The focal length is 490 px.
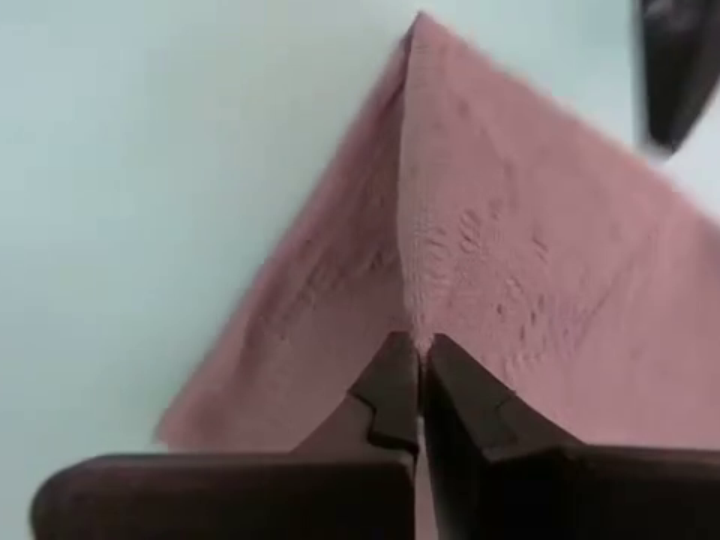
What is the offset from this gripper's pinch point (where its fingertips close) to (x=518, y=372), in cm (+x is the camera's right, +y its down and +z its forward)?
(6.5, 3.1, 12.1)

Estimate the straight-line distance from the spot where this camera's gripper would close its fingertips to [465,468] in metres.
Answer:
0.044

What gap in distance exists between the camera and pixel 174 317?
19.5cm

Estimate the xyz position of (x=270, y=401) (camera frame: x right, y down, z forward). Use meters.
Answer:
(-0.036, 0.053, 0.194)

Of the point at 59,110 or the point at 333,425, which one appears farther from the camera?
the point at 59,110

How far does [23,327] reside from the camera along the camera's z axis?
0.175 meters

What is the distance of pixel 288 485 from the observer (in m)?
0.032

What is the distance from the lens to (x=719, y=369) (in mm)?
272

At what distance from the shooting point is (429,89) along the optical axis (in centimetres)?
25.8

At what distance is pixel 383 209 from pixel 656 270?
0.558ft

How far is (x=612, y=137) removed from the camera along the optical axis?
12.06 inches

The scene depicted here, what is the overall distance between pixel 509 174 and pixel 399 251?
0.080 m

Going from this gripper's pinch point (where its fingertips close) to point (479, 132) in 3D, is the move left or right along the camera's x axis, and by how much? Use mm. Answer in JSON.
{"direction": "right", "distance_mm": 53}

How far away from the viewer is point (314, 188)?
22.8 cm

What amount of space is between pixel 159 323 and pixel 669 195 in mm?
300

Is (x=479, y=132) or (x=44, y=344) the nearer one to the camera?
(x=44, y=344)

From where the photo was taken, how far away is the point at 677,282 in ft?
0.915

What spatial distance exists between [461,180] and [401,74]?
0.068m

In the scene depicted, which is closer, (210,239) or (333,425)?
(333,425)

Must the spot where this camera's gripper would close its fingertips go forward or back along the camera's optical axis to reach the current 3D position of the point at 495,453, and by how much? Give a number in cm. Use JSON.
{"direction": "back", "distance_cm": 5.2}

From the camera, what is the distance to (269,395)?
0.194 metres

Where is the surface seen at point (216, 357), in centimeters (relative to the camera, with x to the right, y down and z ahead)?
(-5.7, 3.5, 19.2)

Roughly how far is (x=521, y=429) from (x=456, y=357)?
0.087 ft

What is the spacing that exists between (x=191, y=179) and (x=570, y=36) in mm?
275

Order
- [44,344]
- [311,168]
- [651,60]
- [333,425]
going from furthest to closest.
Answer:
[311,168]
[44,344]
[651,60]
[333,425]

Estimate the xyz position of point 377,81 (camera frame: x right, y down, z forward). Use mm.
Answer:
(9, -101, 257)

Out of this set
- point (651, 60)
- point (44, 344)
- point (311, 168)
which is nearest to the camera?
point (651, 60)
